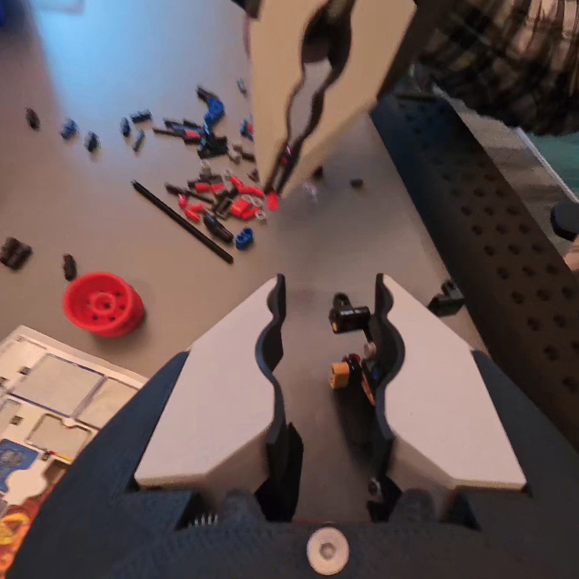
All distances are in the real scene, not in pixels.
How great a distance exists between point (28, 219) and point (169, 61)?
0.229 meters

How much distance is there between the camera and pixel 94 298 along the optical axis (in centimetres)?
19.0

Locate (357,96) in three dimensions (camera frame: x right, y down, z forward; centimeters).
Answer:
(3.4, -8.9, 16.2)

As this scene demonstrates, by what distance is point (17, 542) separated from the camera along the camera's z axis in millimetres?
143

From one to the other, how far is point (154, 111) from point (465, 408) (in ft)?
1.122

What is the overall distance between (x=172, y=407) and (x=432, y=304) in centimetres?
14.1

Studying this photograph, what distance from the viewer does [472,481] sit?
0.182 ft

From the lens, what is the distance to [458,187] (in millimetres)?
285

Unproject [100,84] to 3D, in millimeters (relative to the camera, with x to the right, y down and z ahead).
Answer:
(-158, -175, 332)

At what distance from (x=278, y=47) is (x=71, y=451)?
7.84 inches

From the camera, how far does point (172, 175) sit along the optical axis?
0.278m

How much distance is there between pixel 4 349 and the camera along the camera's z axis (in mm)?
187

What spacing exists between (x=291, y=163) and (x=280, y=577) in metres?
0.158

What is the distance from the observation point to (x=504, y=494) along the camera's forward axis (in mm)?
53

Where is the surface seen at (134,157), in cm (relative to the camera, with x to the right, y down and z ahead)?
(-11.4, -9.9, 28.5)

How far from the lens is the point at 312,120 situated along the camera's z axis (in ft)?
0.555

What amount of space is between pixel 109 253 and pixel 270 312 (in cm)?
16.1

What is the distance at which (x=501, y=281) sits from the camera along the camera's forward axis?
22.8 cm
